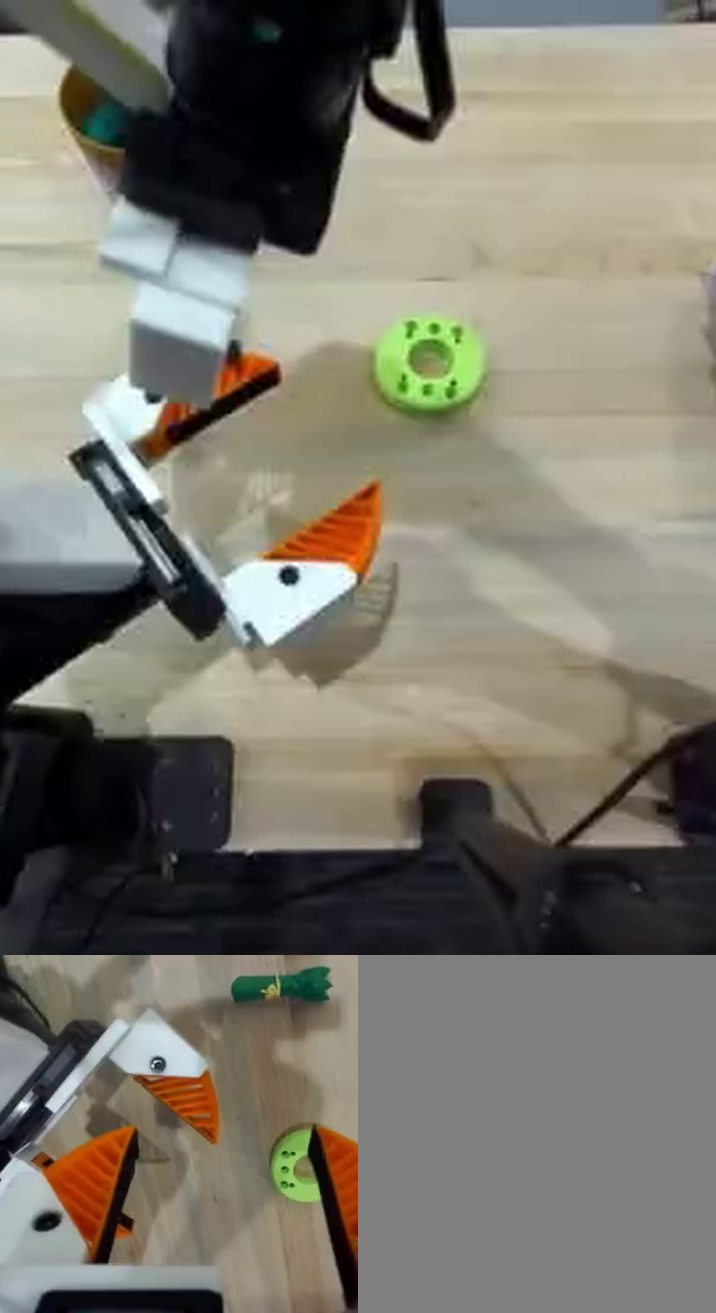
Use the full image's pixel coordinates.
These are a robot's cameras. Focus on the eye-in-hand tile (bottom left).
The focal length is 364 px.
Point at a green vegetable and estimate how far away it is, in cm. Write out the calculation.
Position in the image: (283, 985)
Edges: (232, 984), (331, 984)
Apparent size = 331 − 232 = 99 px
Actual size ≈ 9.7 cm
Distance from the camera = focal length × actual size / apparent size = 364 × 9.7 / 99 = 35.7 cm
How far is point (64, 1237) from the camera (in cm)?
11.1
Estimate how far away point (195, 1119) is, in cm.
25.7
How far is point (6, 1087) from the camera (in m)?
0.21
